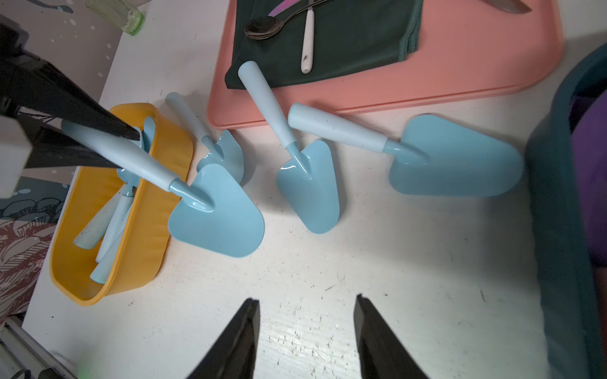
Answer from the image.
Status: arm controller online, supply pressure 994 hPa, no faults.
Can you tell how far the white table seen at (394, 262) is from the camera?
roughly 19.1 cm
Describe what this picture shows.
A robot gripper holds a light blue shovel near a yellow container, with more shovels lying nearby and a pink tray behind them.
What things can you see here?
There are several light blue toy shovels, a yellow bin, a pink tray with a dark green cloth and some utensils, a dark teal bin, and black gripper fingers.
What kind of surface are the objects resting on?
They are resting on a white tabletop.
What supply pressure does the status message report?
994 hPa
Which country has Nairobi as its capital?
Kenya
